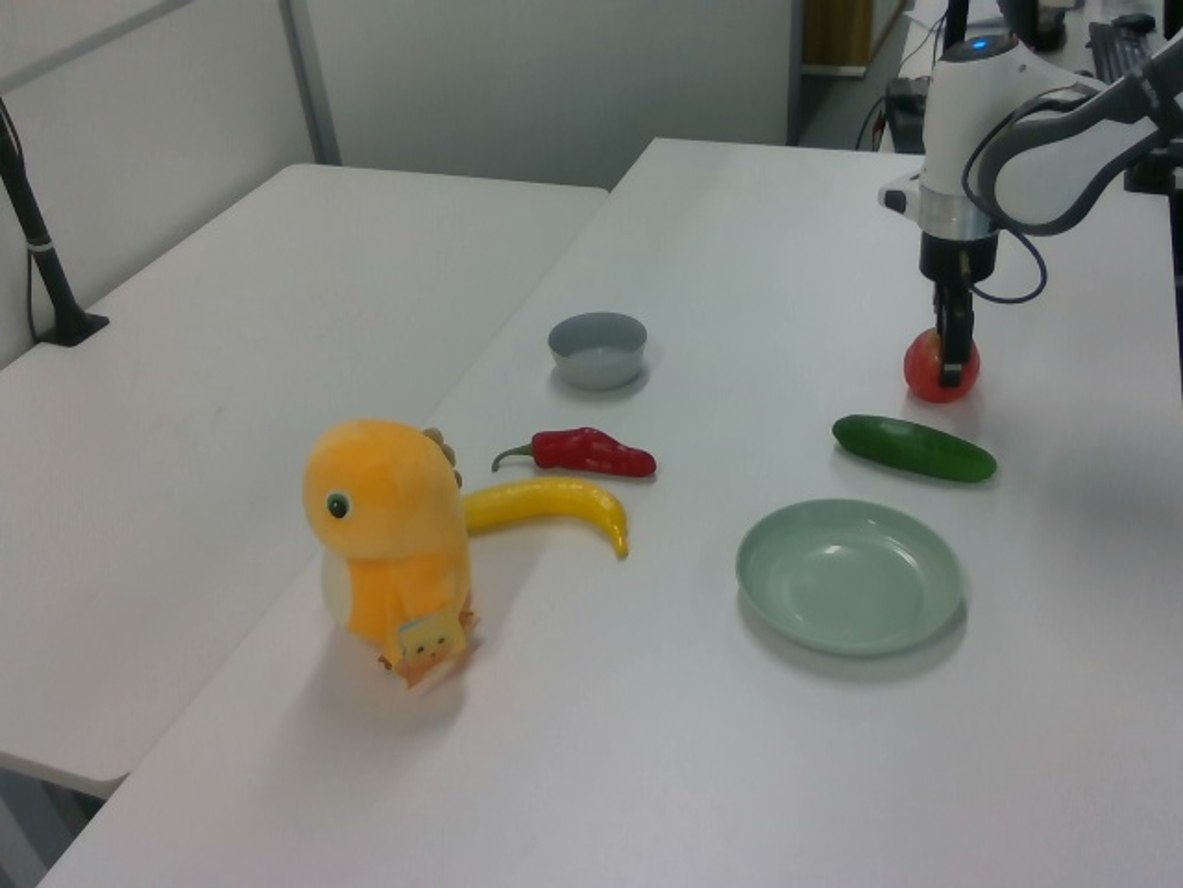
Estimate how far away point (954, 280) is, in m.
1.14
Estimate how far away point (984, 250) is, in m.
1.12
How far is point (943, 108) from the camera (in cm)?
104.3
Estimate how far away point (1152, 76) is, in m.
0.88
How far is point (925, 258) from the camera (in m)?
1.16
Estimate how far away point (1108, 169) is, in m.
0.93
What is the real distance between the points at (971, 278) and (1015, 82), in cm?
20.0
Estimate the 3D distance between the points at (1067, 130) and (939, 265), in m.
0.23
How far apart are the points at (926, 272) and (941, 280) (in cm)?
1.9
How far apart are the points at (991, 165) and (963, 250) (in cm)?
16.8
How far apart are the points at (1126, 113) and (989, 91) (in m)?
0.15
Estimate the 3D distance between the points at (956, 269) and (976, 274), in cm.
2.3
